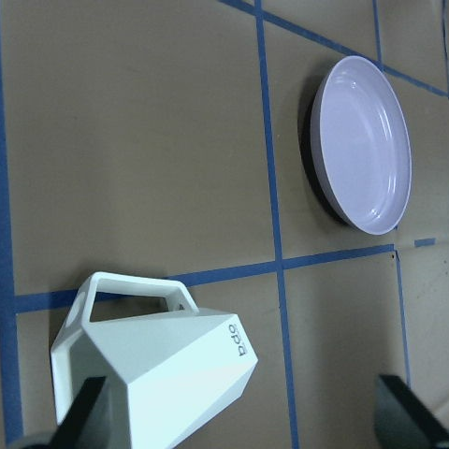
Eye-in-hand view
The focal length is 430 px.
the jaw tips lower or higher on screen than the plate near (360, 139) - lower
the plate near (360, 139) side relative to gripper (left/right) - right
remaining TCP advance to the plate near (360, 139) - 0.36 m
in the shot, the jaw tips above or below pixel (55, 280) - below
